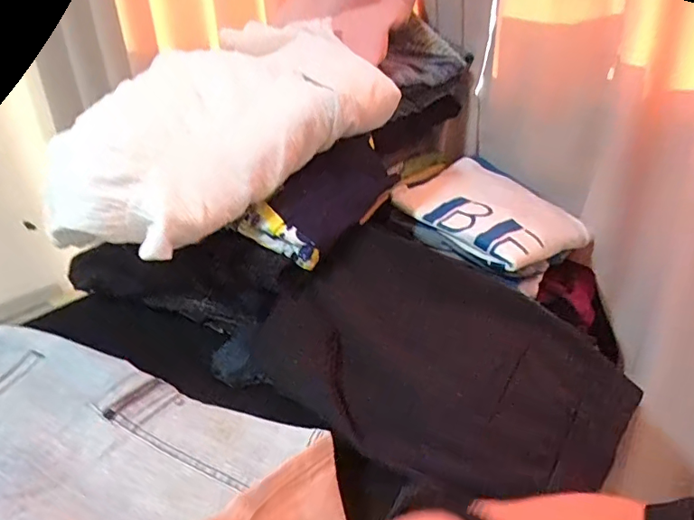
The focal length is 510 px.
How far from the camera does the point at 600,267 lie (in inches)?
36.74

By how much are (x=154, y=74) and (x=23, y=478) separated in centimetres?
46.6

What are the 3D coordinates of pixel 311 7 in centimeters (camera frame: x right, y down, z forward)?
(-5.5, -39.1, 78.2)

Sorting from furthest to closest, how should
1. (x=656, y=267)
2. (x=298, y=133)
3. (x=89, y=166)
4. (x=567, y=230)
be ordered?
(x=656, y=267) > (x=567, y=230) > (x=298, y=133) > (x=89, y=166)

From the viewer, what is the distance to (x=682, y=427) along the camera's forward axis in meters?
0.680

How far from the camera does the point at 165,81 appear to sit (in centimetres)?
61.0

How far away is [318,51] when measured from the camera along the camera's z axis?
586 millimetres

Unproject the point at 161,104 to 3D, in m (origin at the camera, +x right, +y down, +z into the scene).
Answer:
(-0.210, -0.176, 0.571)

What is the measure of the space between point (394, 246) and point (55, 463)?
0.453 metres

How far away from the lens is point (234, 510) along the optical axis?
302 mm

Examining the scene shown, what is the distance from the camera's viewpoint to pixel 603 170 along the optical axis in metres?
1.009

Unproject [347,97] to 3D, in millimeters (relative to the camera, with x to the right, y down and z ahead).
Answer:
(1, -182, 567)

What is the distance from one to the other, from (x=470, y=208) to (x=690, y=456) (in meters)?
0.451

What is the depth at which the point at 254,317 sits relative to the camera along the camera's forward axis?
0.601 meters

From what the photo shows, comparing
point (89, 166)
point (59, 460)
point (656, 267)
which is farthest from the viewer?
point (656, 267)

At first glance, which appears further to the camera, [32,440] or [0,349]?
[0,349]

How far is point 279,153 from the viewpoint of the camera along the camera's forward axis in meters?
0.549

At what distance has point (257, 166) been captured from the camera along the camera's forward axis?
535 millimetres

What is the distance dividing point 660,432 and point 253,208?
0.625m

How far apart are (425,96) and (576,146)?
0.329 m

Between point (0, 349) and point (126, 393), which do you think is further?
point (0, 349)

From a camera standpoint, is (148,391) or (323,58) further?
(323,58)

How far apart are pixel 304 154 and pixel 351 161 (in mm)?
128
